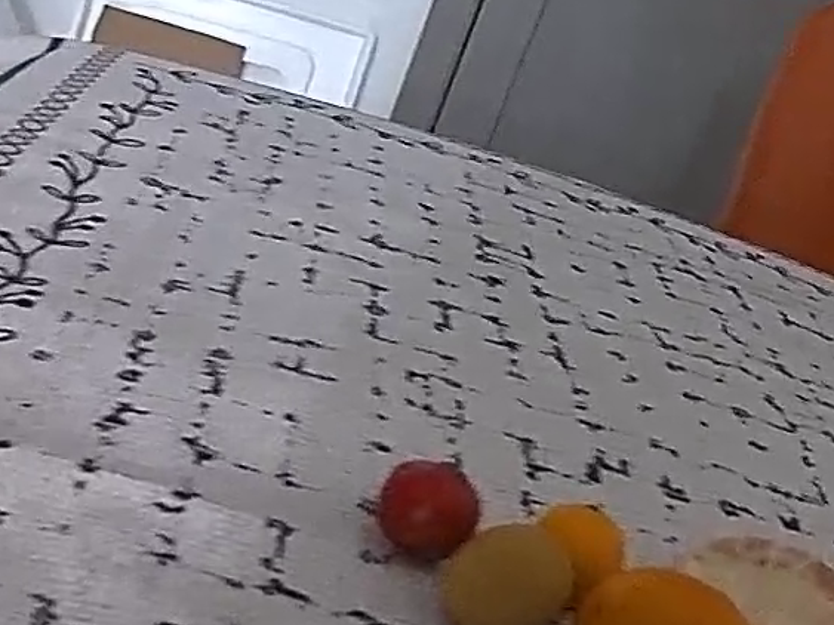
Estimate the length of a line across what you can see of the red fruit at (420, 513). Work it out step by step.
Physical span ≈ 2.4 cm
Endpoints: (387, 544), (464, 473)
Apparent span = sqrt((464 - 387)^2 + (544 - 473)^2) = 105 px
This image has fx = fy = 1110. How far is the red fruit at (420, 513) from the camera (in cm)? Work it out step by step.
Depth = focal length * physical span / apparent span = 1110 * 2.4 / 105 = 25.4 cm
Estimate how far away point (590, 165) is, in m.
1.80
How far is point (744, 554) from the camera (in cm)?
28.5
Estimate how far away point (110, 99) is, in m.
0.44
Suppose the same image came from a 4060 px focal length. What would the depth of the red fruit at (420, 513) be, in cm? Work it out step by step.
Depth = focal length * physical span / apparent span = 4060 * 2.4 / 105 = 92.8 cm
